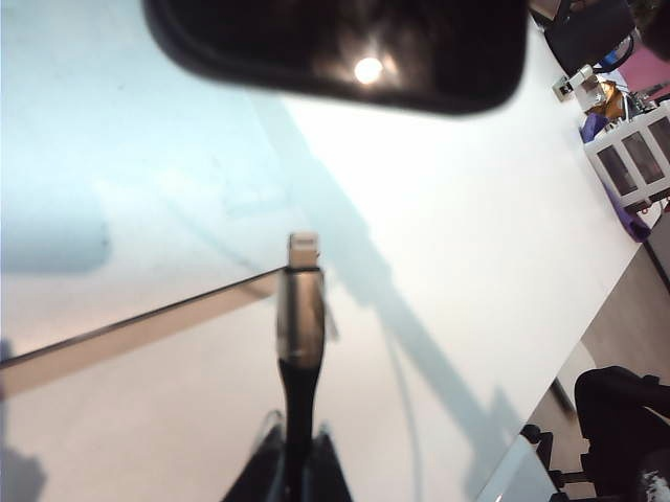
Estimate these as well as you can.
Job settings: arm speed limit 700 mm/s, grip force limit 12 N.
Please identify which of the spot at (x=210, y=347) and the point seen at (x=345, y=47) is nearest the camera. the point seen at (x=345, y=47)
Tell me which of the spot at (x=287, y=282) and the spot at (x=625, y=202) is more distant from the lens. the spot at (x=625, y=202)
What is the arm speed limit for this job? 700 mm/s
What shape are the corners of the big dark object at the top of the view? Rounded
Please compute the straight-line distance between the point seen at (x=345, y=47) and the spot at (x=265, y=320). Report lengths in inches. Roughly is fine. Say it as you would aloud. eight inches
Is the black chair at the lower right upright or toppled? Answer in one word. Upright
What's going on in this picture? A dark cable with a shiny metal connector points up over a pale work surface, with a cluttered area and a black chair off to the right.
